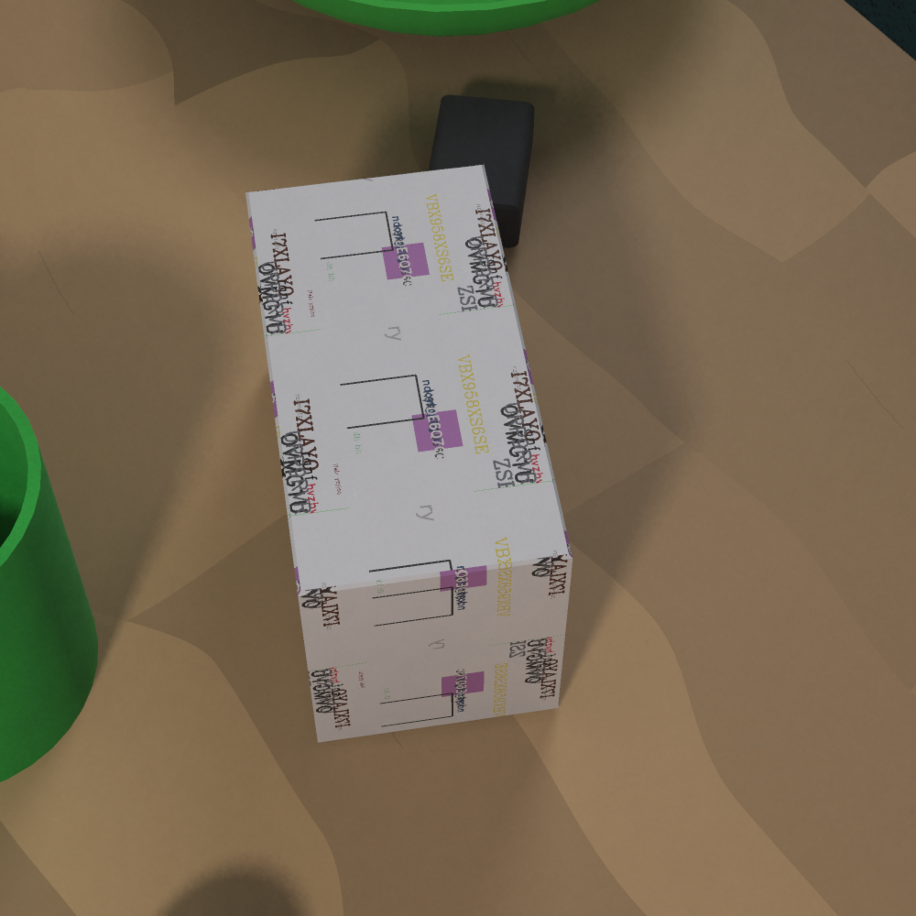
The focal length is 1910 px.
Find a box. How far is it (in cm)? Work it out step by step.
Pixel: (409, 453)
Opposite edges: (383, 177), (454, 722)
Size in the image = √((454 − 383)² + (722 − 177)²) = 550 px
Physical size ≈ 14.2 cm
Depth = focal length × physical size / size in the image = 1910 × 14.2 / 550 = 49.3 cm
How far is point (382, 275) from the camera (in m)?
0.48
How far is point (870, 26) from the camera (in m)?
0.64
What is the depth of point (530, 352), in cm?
56.2
